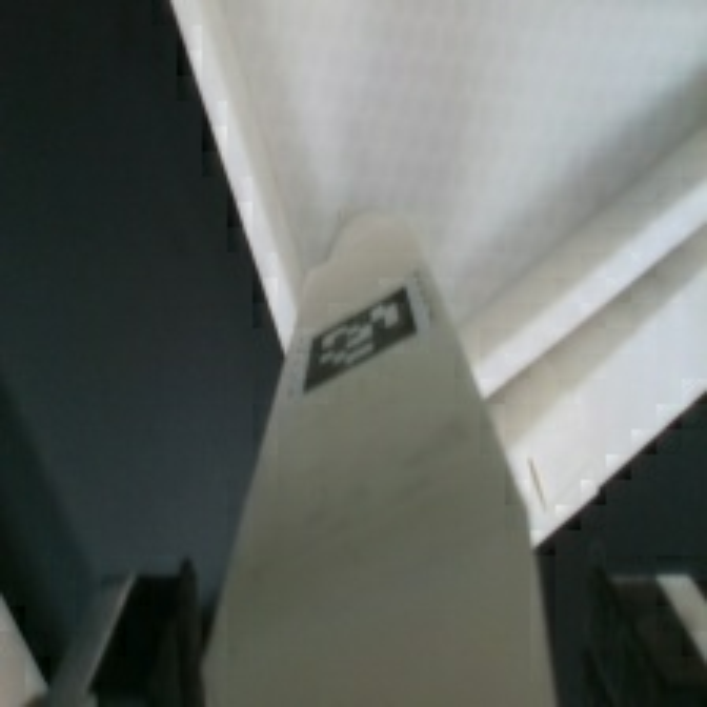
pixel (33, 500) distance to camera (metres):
0.184
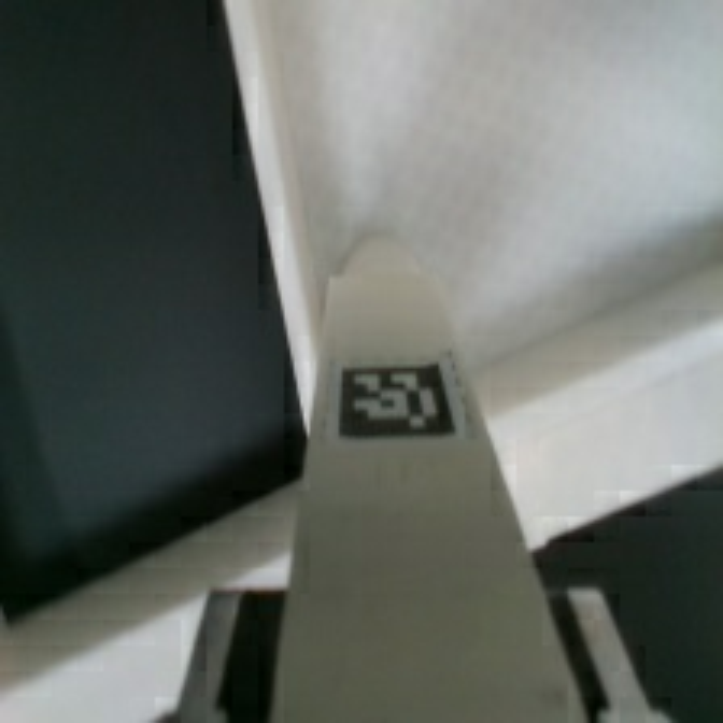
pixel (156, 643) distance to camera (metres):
0.168
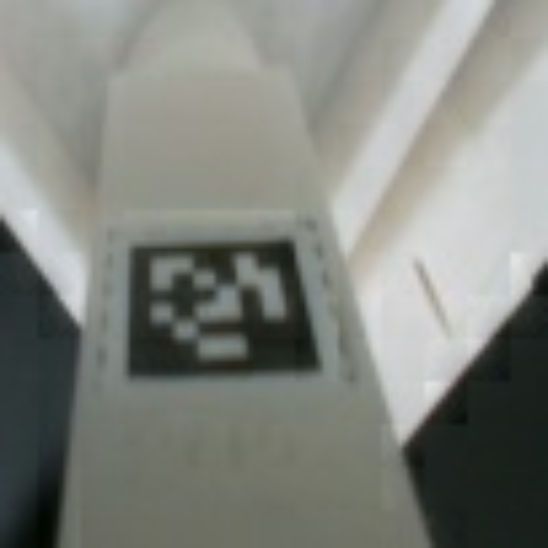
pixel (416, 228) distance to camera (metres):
0.162
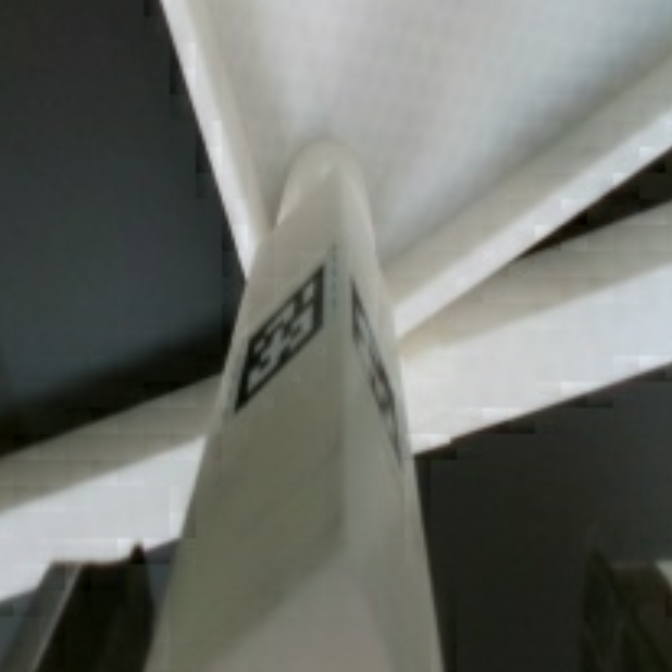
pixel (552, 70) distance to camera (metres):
0.183
